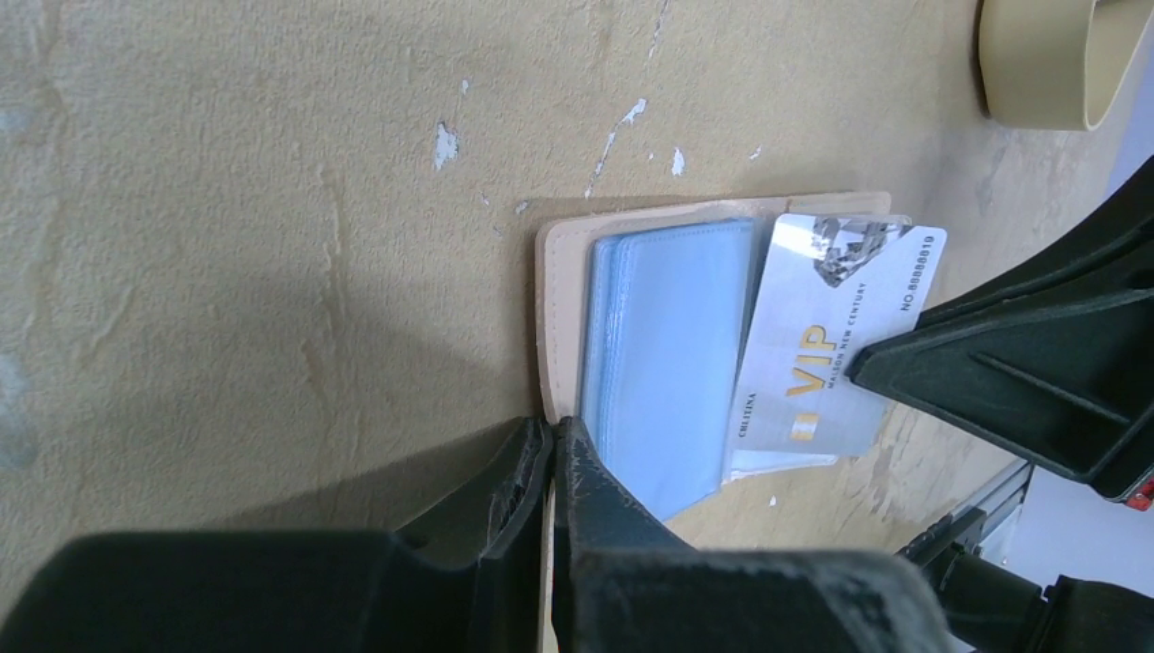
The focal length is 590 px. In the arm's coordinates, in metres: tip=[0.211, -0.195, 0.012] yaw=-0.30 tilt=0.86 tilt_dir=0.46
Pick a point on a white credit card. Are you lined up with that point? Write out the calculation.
White credit card: at (851, 265)
Spot straight below the gripper: (539, 422)
Gap right in the picture ≈ 0.094 m
Gap up in the picture ≈ 0.037 m
Picture right, in the arm's axes = (cos(yaw), sin(yaw)) = (cos(-0.30), sin(-0.30)) = (0.955, -0.296)
Picture up, in the arm's axes = (-sin(yaw), cos(yaw)) = (0.296, 0.955)
Move = gap right × picture right + gap up × picture up = 0.094 × (0.955, -0.296) + 0.037 × (0.296, 0.955) = (0.101, 0.008) m
New position = tip + move = (0.211, -0.195) + (0.101, 0.008) = (0.312, -0.187) m
Distance to move = √(0.101² + 0.008²) = 0.101 m
Lined up (within 0.02 m)? 0.101 ≥ 0.02, so no
